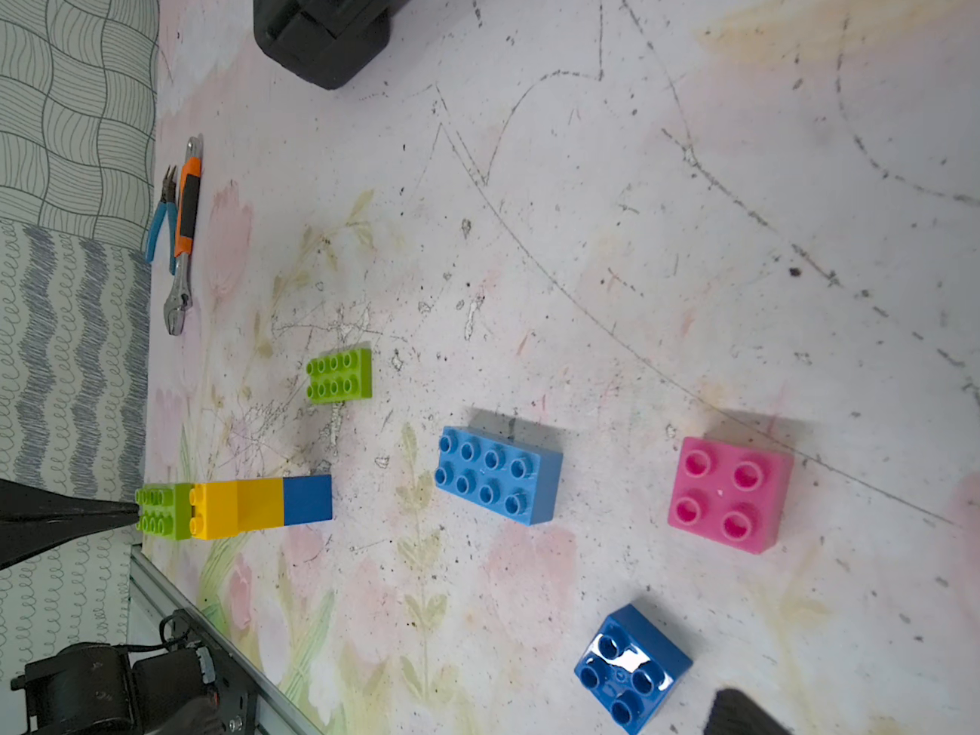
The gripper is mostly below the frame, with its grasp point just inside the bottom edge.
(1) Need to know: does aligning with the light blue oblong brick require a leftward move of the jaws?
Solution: No
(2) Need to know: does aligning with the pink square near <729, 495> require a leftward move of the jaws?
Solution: No
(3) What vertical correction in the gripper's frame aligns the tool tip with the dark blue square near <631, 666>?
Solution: 7.7 cm down
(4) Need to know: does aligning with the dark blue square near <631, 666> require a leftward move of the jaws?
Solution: No
